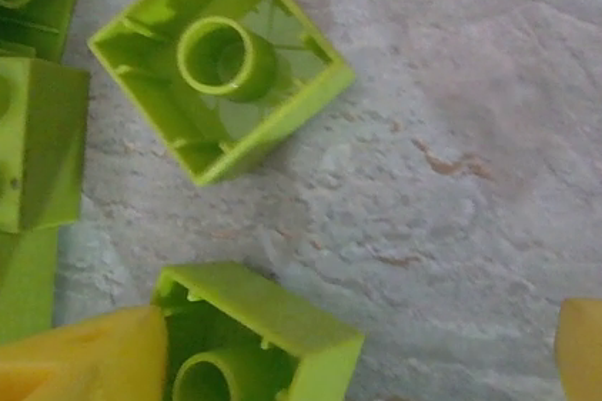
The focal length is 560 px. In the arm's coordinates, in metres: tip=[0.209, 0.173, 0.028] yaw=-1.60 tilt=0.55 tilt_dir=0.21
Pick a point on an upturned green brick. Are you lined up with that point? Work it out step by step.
Upturned green brick: pixel (256, 370)
Going straight down, the gripper lands at: (374, 306)
Error right in the picture ≈ -0.019 m
Error up in the picture ≈ -0.008 m
Picture right, in the arm's axes = (cos(yaw), sin(yaw)) = (cos(-1.60), sin(-1.60)) = (-0.029, -1.000)
Picture up, in the arm's axes = (-sin(yaw), cos(yaw)) = (1.000, -0.029)
Move = error right × picture right + error up × picture up = -0.019 × (-0.029, -1.000) + (-0.008) × (1.000, -0.029) = (-0.007, 0.019) m
Goal = tip + move = (0.209, 0.173) + (-0.007, 0.019) = (0.202, 0.192) m
Length of the move = √((-0.007)² + 0.019²) = 0.02025 m
Lined up (within 0.02 m)? 0.02025 ≥ 0.02, so no
